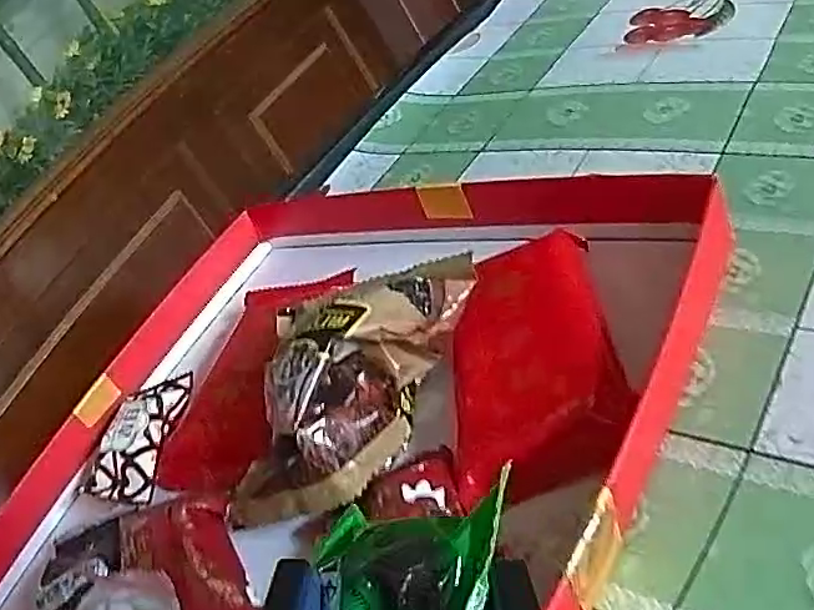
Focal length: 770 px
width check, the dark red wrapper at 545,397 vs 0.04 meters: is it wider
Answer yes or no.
yes
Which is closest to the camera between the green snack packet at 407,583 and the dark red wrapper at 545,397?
The green snack packet is nearer the lens.
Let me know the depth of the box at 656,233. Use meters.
Estimated at 0.266 meters.
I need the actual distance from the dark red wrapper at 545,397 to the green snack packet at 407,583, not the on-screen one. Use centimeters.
Roughly 12.3 centimeters.
